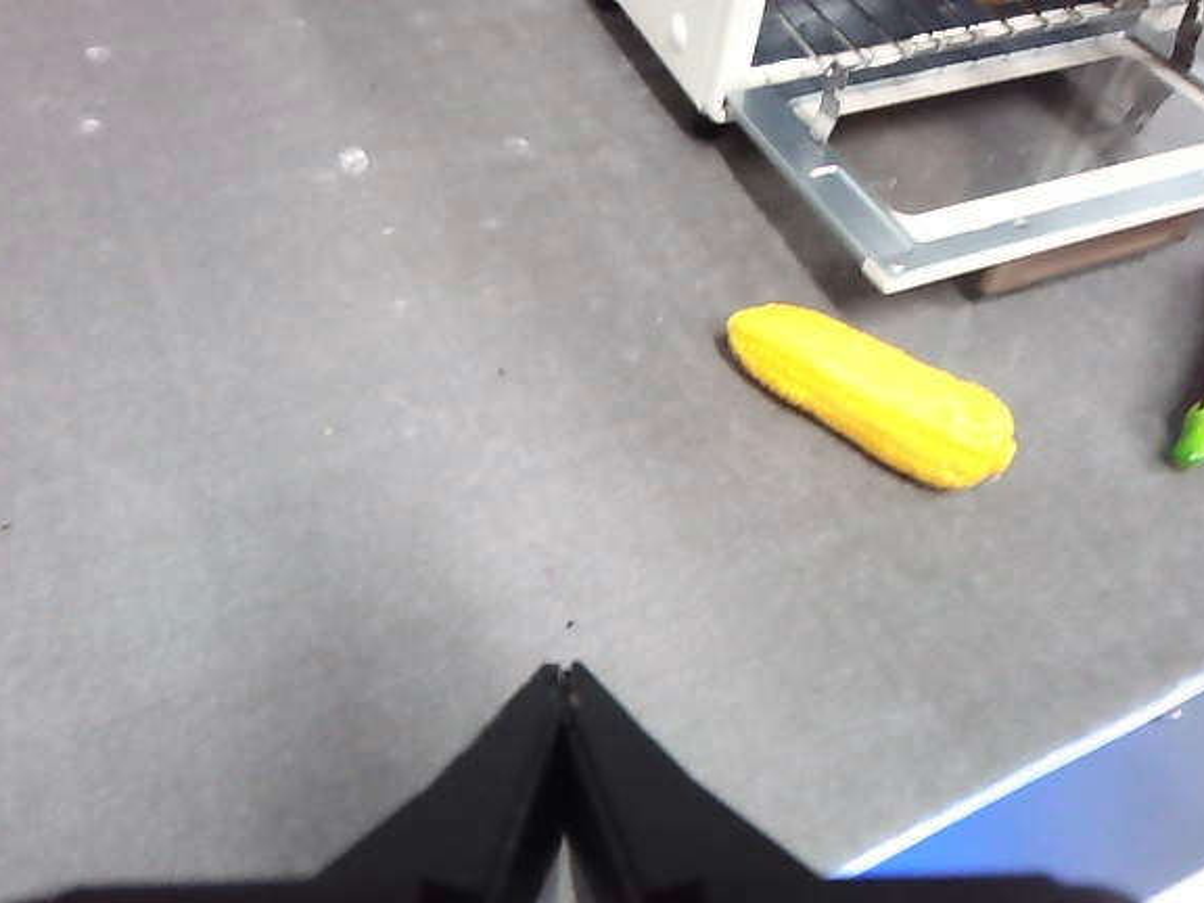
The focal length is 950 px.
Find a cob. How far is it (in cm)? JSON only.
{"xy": [874, 389], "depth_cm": 40.6}
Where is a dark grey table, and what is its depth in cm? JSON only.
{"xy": [256, 419], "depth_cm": 42.5}
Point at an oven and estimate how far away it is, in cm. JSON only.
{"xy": [703, 32], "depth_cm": 50.0}
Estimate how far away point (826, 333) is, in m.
0.422
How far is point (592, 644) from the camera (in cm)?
37.4
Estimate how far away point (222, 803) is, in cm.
33.3
